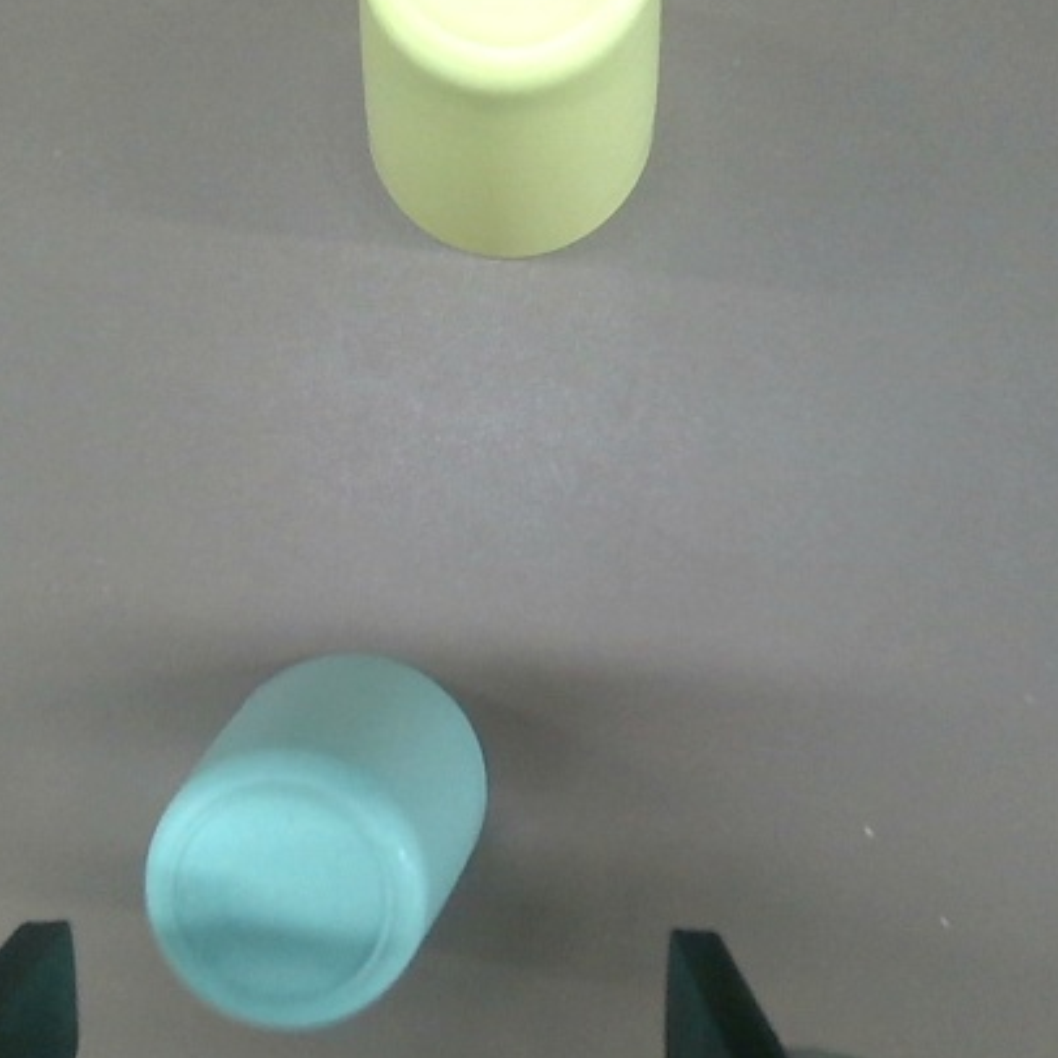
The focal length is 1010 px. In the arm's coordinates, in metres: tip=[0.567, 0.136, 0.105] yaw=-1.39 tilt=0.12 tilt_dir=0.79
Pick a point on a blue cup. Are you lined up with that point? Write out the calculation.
Blue cup: pixel (311, 850)
Going straight down, the gripper lands at: (400, 896)
Error right in the image ≈ -0.017 m
Error up in the image ≈ 0.009 m
Image right, in the arm's axes = (cos(yaw), sin(yaw)) = (cos(-1.39), sin(-1.39)) = (0.180, -0.984)
Image up, in the arm's axes = (-sin(yaw), cos(yaw)) = (0.984, 0.180)
Move = error right · image right + error up · image up = -0.017 · (0.180, -0.984) + 0.009 · (0.984, 0.180) = (0.006, 0.018) m
New position = tip + move = (0.567, 0.136) + (0.006, 0.018) = (0.573, 0.154) m
Distance to move = √(0.006² + 0.018²) = 0.019 m
Lined up (within 0.02 m)? 0.019 < 0.02, so yes
